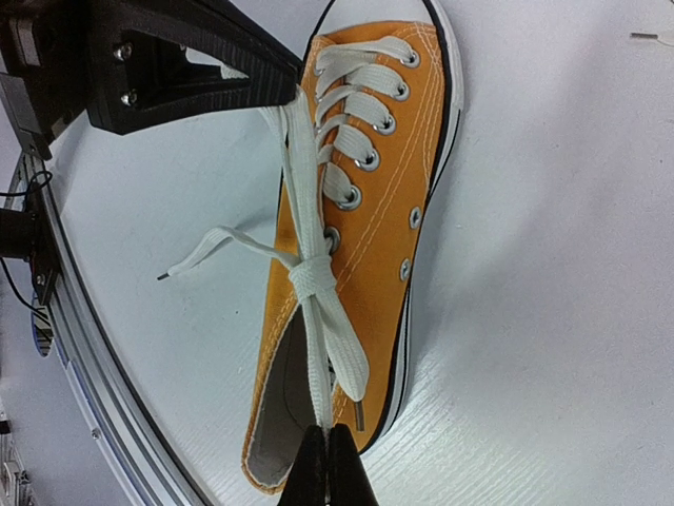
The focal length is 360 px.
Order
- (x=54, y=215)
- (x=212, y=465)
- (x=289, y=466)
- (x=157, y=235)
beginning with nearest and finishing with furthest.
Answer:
(x=289, y=466) < (x=212, y=465) < (x=157, y=235) < (x=54, y=215)

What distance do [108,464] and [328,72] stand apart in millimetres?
372

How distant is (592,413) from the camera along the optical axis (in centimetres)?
12.6

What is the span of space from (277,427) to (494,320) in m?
0.106

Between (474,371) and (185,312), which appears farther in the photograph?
(185,312)

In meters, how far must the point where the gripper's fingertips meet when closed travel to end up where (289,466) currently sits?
0.048

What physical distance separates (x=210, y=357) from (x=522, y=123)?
0.234 metres

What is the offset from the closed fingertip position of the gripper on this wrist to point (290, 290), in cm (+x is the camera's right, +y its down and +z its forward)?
(-1.7, -3.8, 4.0)

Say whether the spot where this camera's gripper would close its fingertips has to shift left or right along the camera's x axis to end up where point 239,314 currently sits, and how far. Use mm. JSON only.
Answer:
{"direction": "left", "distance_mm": 58}

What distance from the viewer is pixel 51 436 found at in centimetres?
35.5

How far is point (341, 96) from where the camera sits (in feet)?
0.454

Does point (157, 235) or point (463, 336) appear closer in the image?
point (463, 336)

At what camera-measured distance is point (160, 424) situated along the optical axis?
0.827 ft

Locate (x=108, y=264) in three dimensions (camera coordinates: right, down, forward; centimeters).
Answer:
(-20.9, 1.0, 30.1)

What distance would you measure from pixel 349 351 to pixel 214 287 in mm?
147

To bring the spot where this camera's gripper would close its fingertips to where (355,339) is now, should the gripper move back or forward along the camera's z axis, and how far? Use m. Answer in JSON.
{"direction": "forward", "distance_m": 0.020}

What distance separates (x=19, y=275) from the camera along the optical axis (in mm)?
422

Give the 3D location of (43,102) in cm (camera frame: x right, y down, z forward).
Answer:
(-10.4, -5.5, 9.6)

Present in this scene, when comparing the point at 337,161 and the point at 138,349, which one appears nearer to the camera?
the point at 337,161

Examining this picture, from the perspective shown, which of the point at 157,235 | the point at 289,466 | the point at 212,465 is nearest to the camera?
the point at 289,466

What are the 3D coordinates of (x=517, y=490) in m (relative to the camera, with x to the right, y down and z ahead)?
(0.093, 0.117, 0.136)

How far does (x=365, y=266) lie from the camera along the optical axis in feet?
0.412

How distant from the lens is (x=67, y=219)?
36.3 cm

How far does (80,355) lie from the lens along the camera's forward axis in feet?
0.993

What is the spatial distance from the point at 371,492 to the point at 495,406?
0.113 metres

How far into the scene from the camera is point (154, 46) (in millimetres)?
112

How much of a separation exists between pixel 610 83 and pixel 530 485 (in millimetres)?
204
